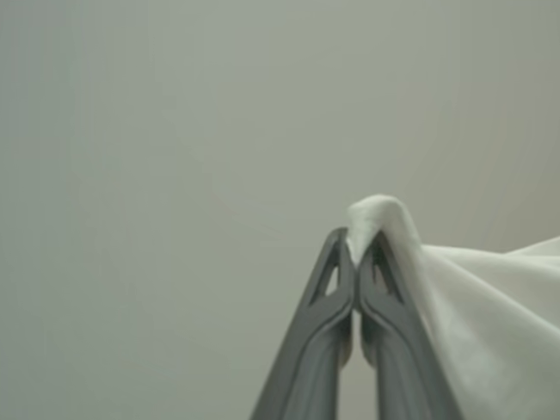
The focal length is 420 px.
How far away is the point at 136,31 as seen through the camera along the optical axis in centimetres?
41.9

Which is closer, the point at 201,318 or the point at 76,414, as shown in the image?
the point at 201,318

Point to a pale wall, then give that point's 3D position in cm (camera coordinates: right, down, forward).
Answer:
[134,89], at (-13.5, -11.5, 41.9)

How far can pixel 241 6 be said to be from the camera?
40.0cm

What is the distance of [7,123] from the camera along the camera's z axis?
17.56 inches

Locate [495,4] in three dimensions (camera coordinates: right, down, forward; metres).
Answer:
(0.191, -0.184, 0.347)

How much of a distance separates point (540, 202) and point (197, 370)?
0.36 meters

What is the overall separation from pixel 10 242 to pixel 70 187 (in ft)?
0.29

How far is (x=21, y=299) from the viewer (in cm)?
45.8

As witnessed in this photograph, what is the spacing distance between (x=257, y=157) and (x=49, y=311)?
0.26m

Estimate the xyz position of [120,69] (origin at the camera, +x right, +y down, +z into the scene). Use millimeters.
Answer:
(-149, -134, 421)

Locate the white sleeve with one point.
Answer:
(385, 216)

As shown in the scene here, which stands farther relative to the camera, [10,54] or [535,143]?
[10,54]

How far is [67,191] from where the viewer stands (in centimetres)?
43.5

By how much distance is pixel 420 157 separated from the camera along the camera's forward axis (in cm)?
36.4

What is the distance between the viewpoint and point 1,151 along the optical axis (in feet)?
1.47

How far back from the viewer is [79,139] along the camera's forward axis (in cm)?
43.0

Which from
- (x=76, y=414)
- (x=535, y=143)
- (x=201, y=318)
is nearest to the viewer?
(x=535, y=143)

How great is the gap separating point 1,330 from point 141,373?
0.17 metres
